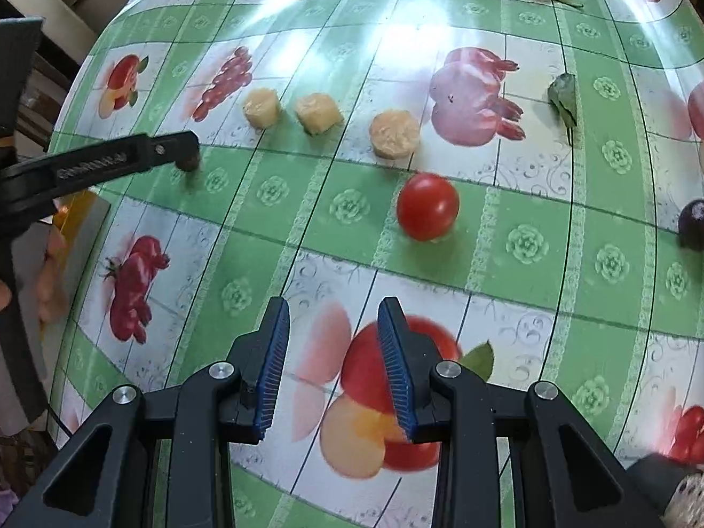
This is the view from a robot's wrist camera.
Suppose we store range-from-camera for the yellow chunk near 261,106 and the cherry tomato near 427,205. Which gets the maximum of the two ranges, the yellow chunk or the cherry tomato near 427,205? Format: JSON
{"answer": "the yellow chunk"}
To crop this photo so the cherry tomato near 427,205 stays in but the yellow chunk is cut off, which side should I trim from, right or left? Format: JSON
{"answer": "left"}
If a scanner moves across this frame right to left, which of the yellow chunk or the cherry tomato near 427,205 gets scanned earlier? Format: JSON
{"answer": "the cherry tomato"}
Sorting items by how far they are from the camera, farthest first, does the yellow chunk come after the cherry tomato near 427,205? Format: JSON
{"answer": "no"}
